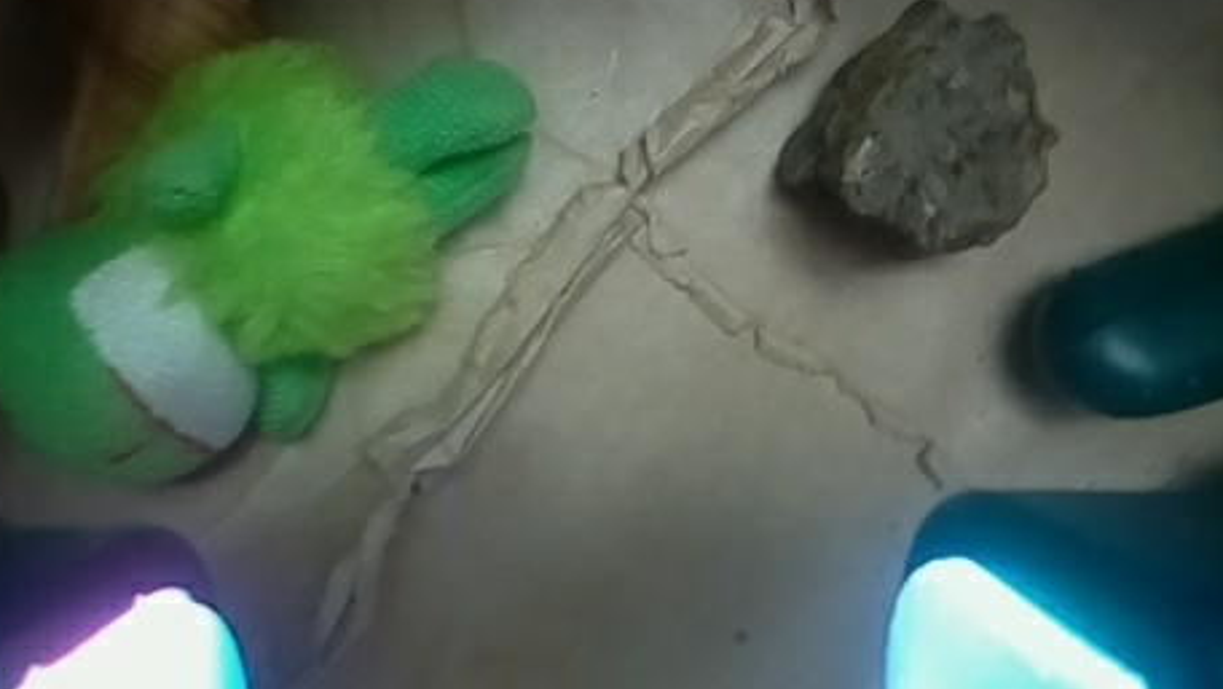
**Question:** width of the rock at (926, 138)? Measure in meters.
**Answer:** 0.032 meters

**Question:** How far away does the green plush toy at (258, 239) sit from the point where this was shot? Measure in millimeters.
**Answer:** 102 millimeters

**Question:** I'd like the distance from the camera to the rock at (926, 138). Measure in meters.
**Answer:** 0.113 meters

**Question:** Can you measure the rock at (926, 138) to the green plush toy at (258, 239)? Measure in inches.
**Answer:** 3.3 inches

